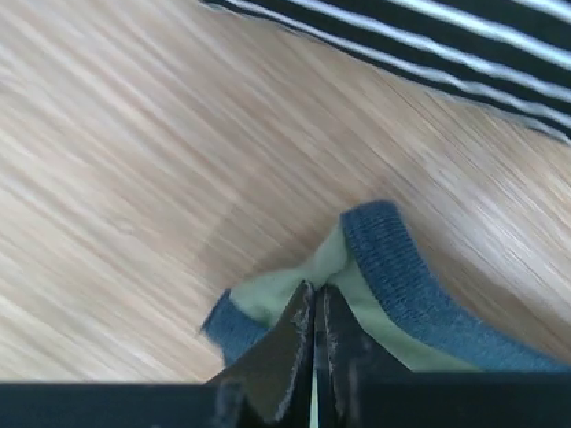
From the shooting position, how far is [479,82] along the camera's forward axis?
0.14 m

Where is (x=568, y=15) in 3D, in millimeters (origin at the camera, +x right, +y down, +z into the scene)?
(63, -44, 115)

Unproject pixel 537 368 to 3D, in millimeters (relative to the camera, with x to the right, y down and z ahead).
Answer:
(91, 56, 185)

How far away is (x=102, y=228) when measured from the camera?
0.19 m

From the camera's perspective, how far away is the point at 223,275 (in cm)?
19.1

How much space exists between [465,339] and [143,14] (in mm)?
150

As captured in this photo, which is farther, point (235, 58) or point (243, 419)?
point (235, 58)

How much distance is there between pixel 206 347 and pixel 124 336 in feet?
0.10

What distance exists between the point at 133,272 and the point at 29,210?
40mm

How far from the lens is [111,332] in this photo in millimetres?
201

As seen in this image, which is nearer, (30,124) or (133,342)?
(30,124)

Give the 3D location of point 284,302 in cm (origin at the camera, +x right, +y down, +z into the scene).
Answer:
(0.0, 3.0, 18.4)

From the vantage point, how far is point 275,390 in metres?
0.08

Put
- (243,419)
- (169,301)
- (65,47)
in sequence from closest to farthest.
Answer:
(243,419) → (65,47) → (169,301)

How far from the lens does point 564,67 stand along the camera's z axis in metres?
0.12

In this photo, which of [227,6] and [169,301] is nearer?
[227,6]

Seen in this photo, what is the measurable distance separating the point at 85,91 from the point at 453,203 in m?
0.12

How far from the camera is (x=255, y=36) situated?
0.547 feet

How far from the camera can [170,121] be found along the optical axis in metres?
0.18

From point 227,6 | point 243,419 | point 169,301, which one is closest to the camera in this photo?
point 243,419

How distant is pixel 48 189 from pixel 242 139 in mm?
68

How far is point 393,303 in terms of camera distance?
18.0cm

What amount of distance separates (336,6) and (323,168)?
0.06 metres
